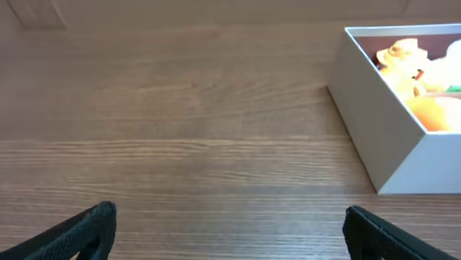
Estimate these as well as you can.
distance left right from fingers to the orange toy seen at <436, 110> in millimetres? right by 201mm
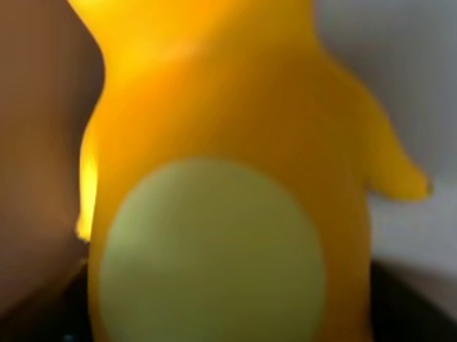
distance left right from fingers to the orange toy in millimetres? right by 4mm
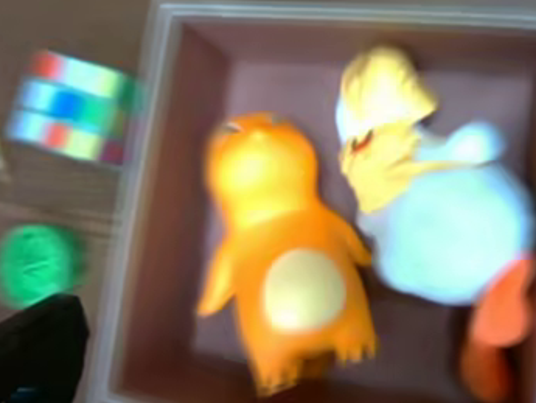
distance left right from fingers to the orange toy seen at <292, 251> in millimetres? left by 12mm
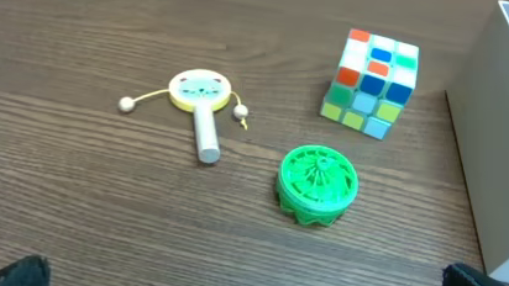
distance left right from fingers to the cube seen at <373, 84> in millimetres? right by 92mm
